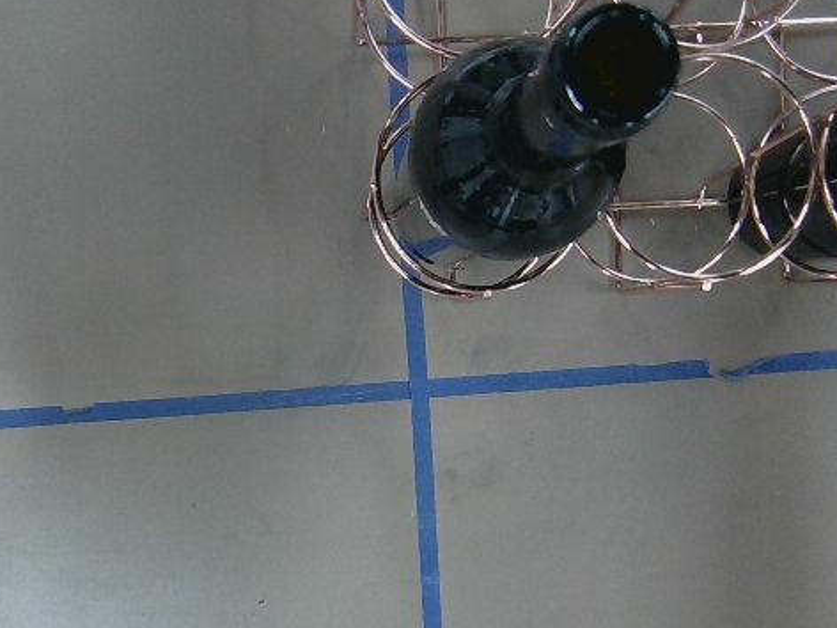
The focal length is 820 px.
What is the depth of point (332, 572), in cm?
44.5
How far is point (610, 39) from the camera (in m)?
0.174
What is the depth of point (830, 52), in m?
0.419
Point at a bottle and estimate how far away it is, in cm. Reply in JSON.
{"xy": [515, 151], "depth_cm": 22.8}
